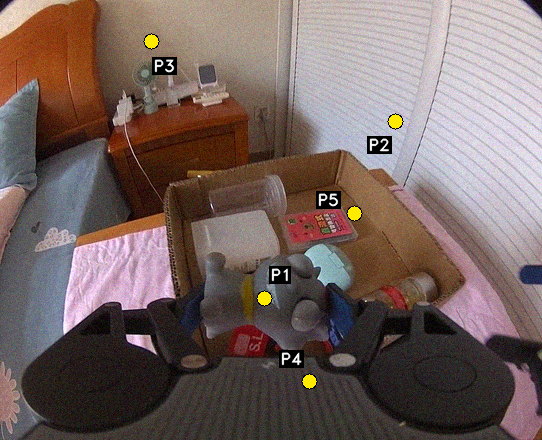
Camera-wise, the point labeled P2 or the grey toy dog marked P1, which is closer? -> the grey toy dog marked P1
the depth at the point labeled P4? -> 0.052 m
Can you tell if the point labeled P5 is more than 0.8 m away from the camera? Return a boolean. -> false
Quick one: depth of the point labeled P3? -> 0.747 m
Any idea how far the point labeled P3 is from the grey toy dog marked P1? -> 1.123 m
